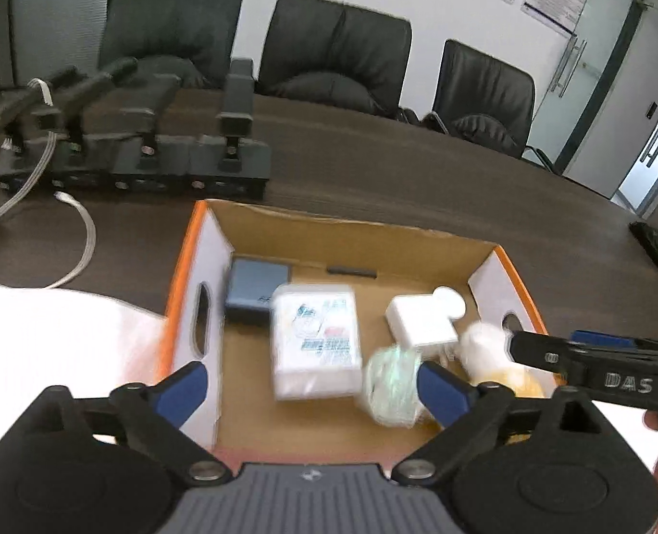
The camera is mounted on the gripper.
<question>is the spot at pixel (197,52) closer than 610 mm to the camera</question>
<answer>No.</answer>
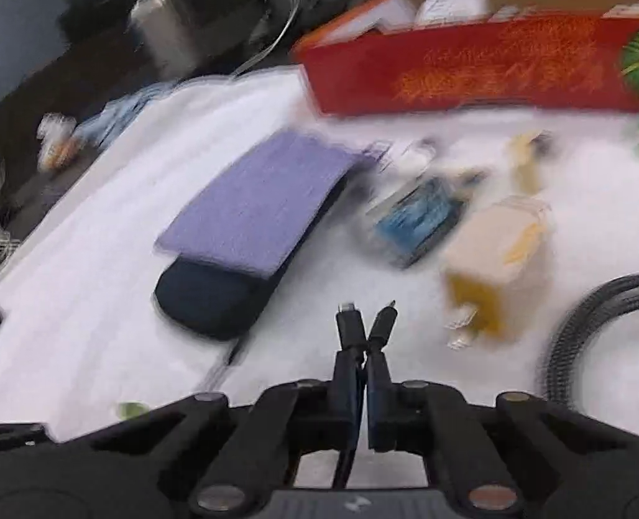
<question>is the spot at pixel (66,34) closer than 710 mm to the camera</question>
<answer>No.</answer>
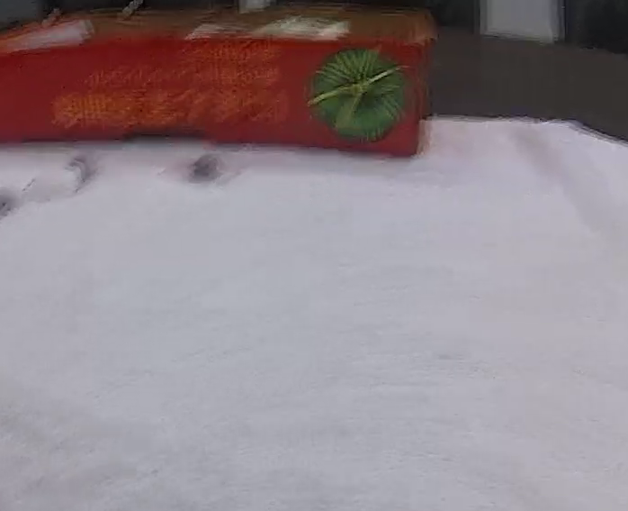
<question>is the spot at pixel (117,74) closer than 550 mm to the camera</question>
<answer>Yes.</answer>
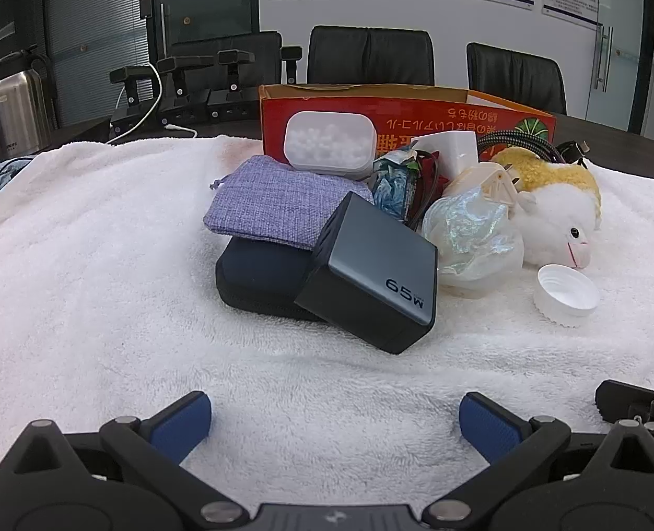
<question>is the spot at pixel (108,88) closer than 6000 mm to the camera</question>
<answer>Yes.</answer>
